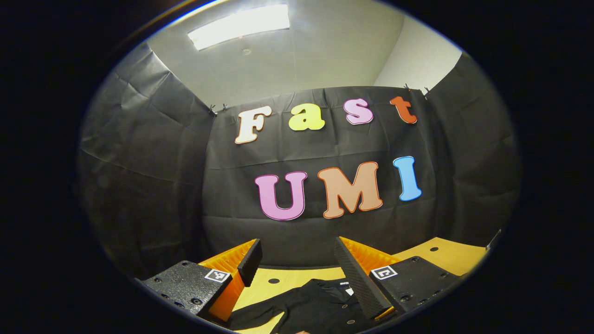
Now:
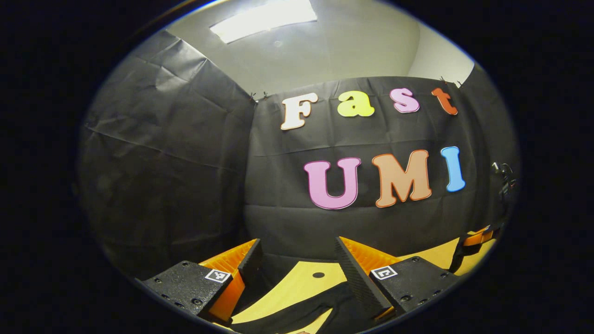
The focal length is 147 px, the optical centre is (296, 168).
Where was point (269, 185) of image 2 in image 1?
[223, 198]
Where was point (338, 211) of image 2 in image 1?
[288, 222]
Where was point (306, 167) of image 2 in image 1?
[257, 180]
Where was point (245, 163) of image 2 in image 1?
[202, 175]
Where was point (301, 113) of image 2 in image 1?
[255, 127]
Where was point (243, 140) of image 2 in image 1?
[200, 153]
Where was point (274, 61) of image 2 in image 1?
[241, 70]
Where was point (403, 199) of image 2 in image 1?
[351, 210]
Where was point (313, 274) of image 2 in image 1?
[269, 280]
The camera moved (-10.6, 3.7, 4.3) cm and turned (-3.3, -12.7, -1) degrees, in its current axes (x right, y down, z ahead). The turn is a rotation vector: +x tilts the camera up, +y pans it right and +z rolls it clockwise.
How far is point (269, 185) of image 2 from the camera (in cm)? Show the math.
Match in image 1: (223, 198)
Lens distortion: too large to triangulate
Depth ~ 89.4 cm
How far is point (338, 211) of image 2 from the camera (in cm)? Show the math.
Match in image 1: (288, 222)
Lens distortion: too large to triangulate
Depth ~ 68.7 cm
